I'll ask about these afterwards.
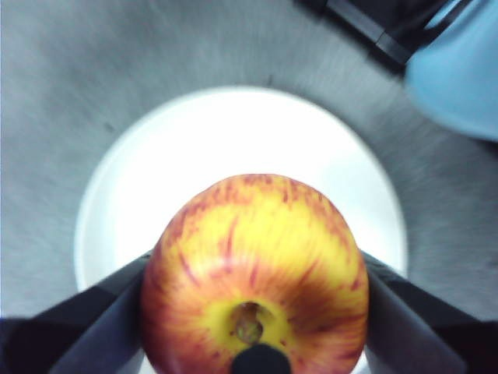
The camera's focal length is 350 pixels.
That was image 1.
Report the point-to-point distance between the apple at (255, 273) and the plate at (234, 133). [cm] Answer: 16.6cm.
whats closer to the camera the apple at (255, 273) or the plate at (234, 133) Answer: The apple.
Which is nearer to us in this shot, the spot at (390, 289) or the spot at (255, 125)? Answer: The spot at (390, 289).
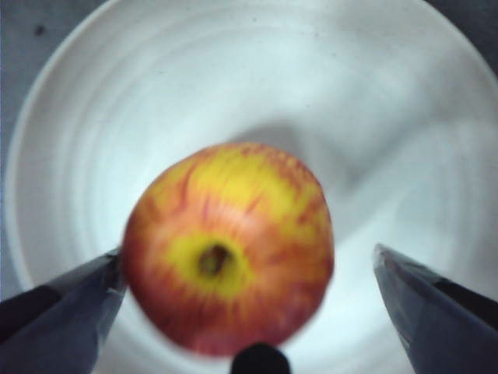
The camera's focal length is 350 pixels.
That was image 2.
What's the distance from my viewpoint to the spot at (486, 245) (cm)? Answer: 14.1cm.
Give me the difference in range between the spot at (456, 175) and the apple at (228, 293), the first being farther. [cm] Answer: 4.2cm.
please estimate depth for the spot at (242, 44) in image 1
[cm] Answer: 25.5cm.
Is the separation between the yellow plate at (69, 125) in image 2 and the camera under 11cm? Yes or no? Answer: No.
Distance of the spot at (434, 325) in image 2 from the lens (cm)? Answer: 9.8cm.
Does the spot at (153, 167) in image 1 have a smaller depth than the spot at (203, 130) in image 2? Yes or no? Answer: No.
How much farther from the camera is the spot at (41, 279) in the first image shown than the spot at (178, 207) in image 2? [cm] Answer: 15.8cm.
